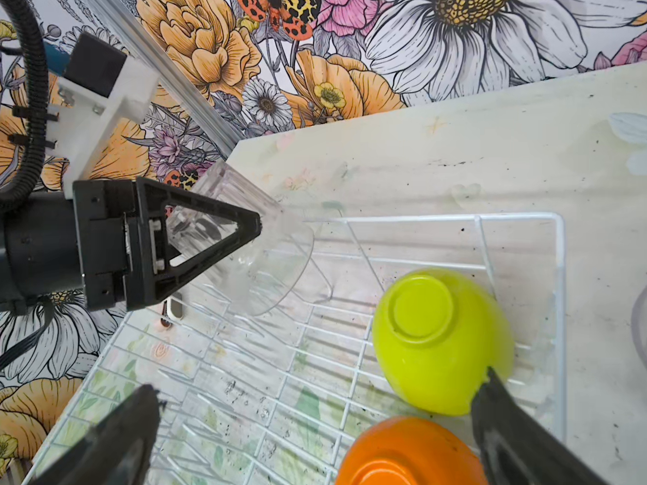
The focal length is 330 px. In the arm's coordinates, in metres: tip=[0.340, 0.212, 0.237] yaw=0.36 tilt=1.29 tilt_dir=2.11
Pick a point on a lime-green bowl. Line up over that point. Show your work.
Lime-green bowl: pixel (442, 334)
Spot straight below the gripper: (458, 479)
Gap right in the picture ~ 0.017 m, after correcting for the viewing angle (in raw pixels, the point is left of the landing spot)
Gap up in the picture ~ 0.073 m
Picture right, in the arm's axes = (cos(yaw), sin(yaw)) = (cos(0.36), sin(0.36)) = (0.936, 0.352)
Picture up, in the arm's axes = (-sin(yaw), cos(yaw)) = (-0.352, 0.936)
Move = gap right * picture right + gap up * picture up = 0.017 * (0.936, 0.352) + 0.073 * (-0.352, 0.936) = (-0.010, 0.074) m
New position = tip + move = (0.340, 0.212) + (-0.010, 0.074) = (0.330, 0.286) m
Distance to move = sqrt((-0.010)**2 + 0.074**2) = 0.075 m
Lined up before moving (within 0.02 m)? 0.075 >= 0.02, so no
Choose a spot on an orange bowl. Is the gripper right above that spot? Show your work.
Orange bowl: pixel (407, 454)
Spot straight below the gripper: (458, 479)
Gap right in the picture ~ -0.025 m
Gap up in the picture ~ 0.013 m
Picture right, in the arm's axes = (cos(yaw), sin(yaw)) = (cos(0.36), sin(0.36)) = (0.936, 0.352)
Picture up, in the arm's axes = (-sin(yaw), cos(yaw)) = (-0.352, 0.936)
Move = gap right * picture right + gap up * picture up = -0.025 * (0.936, 0.352) + 0.013 * (-0.352, 0.936) = (-0.028, 0.003) m
New position = tip + move = (0.340, 0.212) + (-0.028, 0.003) = (0.312, 0.215) m
Distance to move = sqrt((-0.028)**2 + 0.003**2) = 0.028 m
Lined up (within 0.02 m)? 0.028 >= 0.02, so no
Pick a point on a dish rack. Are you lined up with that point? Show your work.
Dish rack: pixel (273, 387)
Spot straight below the gripper: (458, 479)
Gap right in the picture ~ -0.194 m
Gap up in the picture ~ 0.101 m
Picture right, in the arm's axes = (cos(yaw), sin(yaw)) = (cos(0.36), sin(0.36)) = (0.936, 0.352)
Picture up, in the arm's axes = (-sin(yaw), cos(yaw)) = (-0.352, 0.936)
Move = gap right * picture right + gap up * picture up = -0.194 * (0.936, 0.352) + 0.101 * (-0.352, 0.936) = (-0.217, 0.026) m
New position = tip + move = (0.340, 0.212) + (-0.217, 0.026) = (0.123, 0.238) m
Distance to move = sqrt((-0.217)**2 + 0.026**2) = 0.219 m
Lined up (within 0.02 m)? 0.219 >= 0.02, so no
